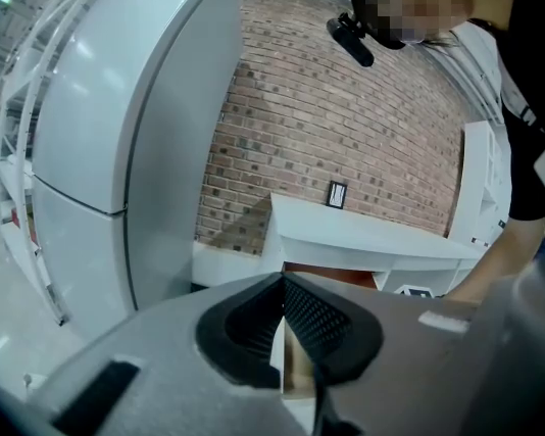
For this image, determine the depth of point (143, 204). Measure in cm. 33.3
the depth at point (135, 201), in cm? 29.7
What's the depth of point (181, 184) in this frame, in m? 0.513
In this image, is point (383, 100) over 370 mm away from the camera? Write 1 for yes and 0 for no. 1
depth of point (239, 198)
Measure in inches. 32.7
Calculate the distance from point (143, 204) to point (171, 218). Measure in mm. 182
